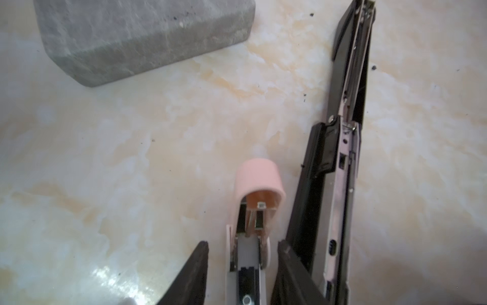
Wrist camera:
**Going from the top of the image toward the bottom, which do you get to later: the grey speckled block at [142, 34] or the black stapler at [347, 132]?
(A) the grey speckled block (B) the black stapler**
B

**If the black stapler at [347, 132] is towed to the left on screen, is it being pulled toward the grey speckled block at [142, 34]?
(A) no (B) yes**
B

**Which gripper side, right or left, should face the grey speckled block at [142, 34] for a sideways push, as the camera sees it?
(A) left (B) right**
A

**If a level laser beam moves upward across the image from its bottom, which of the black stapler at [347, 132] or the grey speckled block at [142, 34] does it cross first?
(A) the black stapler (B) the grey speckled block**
A

